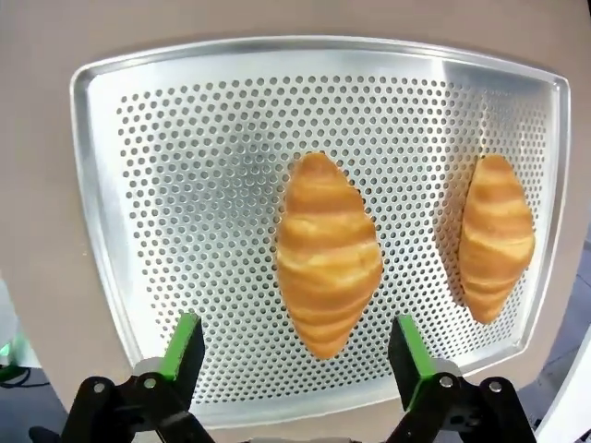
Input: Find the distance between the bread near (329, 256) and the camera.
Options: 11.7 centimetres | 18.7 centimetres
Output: 18.7 centimetres
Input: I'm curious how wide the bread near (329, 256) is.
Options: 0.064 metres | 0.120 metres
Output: 0.064 metres
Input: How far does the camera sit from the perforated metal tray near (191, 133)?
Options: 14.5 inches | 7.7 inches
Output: 7.7 inches
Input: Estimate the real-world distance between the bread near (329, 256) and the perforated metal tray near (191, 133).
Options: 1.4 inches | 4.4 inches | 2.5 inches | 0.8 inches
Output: 4.4 inches
